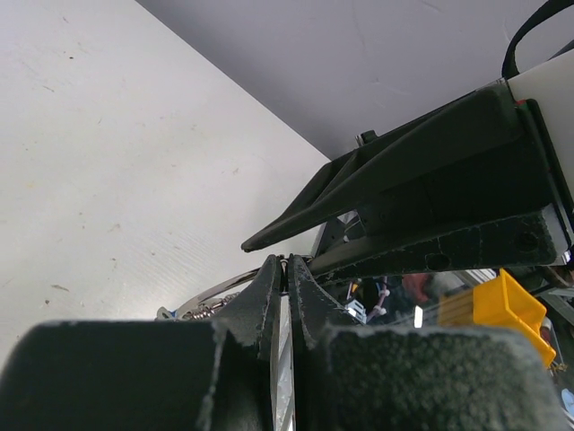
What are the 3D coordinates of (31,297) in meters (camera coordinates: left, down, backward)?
(0.232, 0.071, -0.316)

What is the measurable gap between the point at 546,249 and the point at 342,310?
9.5 cm

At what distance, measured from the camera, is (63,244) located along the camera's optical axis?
0.354 metres

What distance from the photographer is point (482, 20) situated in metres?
0.538

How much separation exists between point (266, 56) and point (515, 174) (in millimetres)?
638

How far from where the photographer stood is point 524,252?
0.136 m

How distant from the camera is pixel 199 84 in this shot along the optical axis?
23.90 inches

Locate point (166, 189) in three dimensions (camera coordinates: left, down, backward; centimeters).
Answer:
(15.8, -3.9, -46.0)

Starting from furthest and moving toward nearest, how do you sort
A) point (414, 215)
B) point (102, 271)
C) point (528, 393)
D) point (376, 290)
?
point (376, 290), point (102, 271), point (414, 215), point (528, 393)

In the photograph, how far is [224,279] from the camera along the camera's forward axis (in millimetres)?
439

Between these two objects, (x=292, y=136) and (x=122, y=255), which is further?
(x=292, y=136)

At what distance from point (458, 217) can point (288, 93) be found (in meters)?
0.625

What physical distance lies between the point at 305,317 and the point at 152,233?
1.223 feet

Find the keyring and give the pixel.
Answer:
(220, 289)

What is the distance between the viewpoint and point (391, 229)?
17.2cm

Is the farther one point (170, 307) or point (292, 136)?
point (292, 136)

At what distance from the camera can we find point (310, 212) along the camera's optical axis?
0.512ft

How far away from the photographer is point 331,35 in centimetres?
62.6
